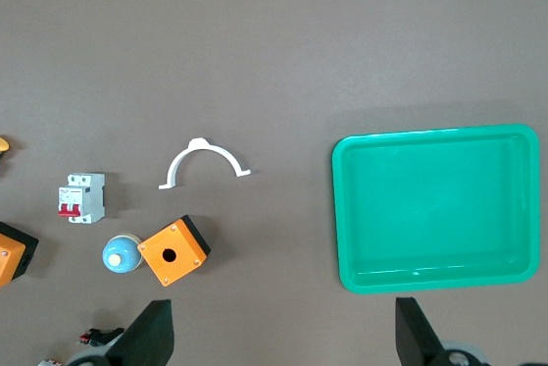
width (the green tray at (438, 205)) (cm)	33.2
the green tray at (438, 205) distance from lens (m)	0.643
